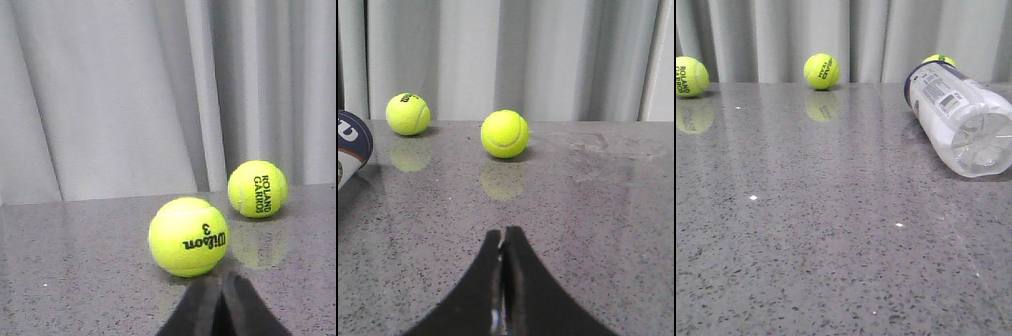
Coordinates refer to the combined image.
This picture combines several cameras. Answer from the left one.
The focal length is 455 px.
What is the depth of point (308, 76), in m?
0.628
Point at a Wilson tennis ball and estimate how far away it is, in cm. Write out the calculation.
Position in the image: (190, 238)
Endpoints: (165, 270), (211, 204)
Span in pixels = √((211 - 165)² + (270 - 204)²) = 80 px
Physical span ≈ 6.7 cm
Depth = focal length · physical span / span in pixels = 455 · 6.7 / 80 = 38.1 cm
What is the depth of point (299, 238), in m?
0.464
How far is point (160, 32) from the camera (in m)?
0.620
